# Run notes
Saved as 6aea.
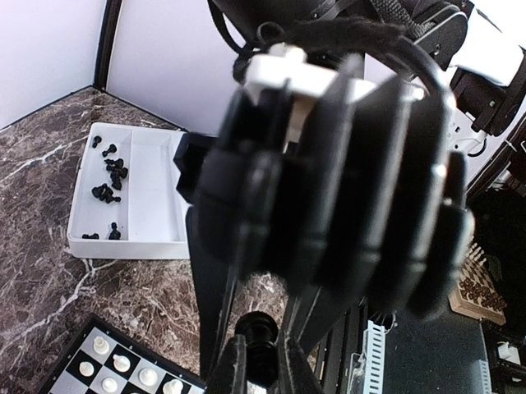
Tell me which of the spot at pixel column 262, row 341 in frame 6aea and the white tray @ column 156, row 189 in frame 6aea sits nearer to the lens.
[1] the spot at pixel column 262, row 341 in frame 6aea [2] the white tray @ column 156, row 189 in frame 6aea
1
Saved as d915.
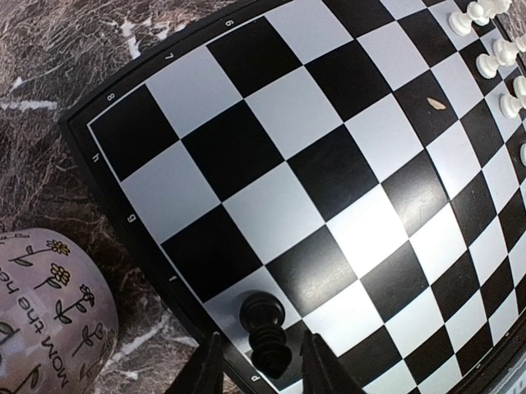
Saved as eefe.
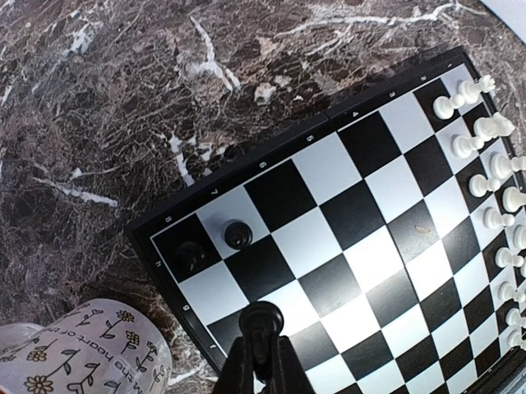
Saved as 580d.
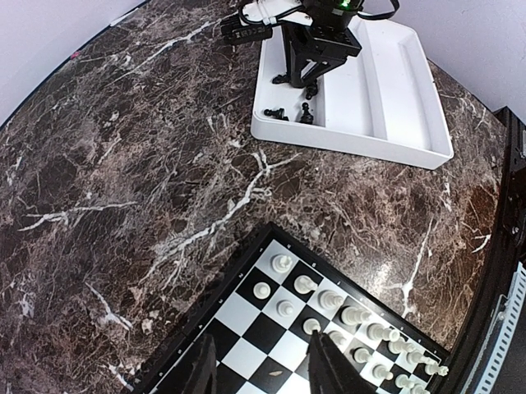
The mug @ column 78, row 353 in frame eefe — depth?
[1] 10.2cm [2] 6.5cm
1
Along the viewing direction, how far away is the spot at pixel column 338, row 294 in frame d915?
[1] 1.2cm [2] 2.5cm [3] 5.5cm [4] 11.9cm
4
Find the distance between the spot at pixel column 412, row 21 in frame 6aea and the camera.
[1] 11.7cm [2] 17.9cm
1
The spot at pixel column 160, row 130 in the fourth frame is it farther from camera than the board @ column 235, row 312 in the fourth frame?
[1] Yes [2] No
1
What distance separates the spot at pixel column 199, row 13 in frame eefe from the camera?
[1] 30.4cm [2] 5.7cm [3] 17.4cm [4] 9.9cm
3
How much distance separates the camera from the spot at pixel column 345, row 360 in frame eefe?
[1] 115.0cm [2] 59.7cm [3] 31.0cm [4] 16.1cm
4
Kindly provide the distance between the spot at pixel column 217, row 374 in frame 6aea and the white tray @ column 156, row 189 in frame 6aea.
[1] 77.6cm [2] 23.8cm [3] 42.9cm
3
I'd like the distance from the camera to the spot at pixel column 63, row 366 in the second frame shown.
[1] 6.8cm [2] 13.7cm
1
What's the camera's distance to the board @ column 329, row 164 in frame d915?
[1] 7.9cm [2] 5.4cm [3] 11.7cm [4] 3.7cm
3
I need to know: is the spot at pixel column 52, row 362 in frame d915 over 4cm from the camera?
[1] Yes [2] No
1
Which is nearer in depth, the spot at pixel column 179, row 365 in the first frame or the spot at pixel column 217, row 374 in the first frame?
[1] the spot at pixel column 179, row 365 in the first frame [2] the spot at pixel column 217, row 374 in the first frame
2
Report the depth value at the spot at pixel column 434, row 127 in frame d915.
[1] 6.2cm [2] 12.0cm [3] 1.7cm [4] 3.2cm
2
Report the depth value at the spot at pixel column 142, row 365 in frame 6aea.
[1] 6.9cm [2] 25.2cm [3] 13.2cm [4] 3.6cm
2
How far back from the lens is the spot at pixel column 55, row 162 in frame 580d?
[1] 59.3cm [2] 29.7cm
2
